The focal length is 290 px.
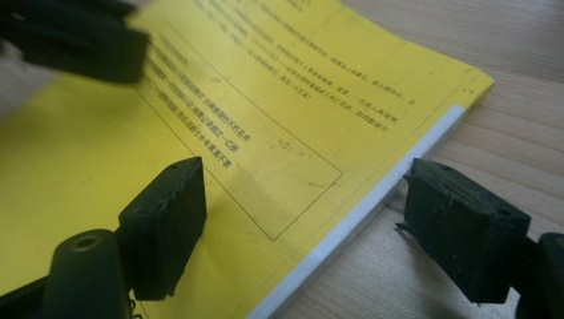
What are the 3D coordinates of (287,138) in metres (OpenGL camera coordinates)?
(0.002, 0.007, -0.099)

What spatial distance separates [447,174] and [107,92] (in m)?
0.137

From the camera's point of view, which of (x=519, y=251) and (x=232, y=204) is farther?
(x=232, y=204)

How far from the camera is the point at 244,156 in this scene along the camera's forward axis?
9.8 cm

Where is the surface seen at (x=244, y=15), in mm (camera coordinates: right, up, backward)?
(-18, 71, -142)

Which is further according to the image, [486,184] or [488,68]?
[488,68]

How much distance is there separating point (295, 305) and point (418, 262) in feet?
0.141

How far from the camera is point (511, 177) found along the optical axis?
0.340 feet

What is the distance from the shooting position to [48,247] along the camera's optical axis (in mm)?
93

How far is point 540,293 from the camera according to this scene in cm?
5.6

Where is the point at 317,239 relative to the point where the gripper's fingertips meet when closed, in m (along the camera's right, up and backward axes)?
(0.002, -0.019, 0.022)

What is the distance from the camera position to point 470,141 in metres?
0.114

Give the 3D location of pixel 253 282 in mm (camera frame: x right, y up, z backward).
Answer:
(-8, -34, -79)

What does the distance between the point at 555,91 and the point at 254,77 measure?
0.407 ft

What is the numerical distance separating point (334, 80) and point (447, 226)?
65 mm

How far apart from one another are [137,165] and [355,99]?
0.082 m

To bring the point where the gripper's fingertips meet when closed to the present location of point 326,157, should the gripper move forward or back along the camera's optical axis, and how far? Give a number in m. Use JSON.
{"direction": "back", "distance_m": 0.019}

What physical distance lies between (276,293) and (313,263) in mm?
16

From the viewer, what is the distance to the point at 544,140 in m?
0.108

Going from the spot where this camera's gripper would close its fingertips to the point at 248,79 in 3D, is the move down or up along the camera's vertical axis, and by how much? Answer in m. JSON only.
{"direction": "up", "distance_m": 0.039}

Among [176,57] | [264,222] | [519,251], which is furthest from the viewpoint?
[176,57]

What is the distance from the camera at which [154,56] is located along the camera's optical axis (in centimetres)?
13.3

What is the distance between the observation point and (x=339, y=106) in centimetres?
10.2

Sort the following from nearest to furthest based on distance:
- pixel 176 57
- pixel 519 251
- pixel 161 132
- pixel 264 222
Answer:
pixel 519 251, pixel 264 222, pixel 161 132, pixel 176 57

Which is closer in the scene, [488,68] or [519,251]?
[519,251]

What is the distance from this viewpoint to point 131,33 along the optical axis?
0.366 feet

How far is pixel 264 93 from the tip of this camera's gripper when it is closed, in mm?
36
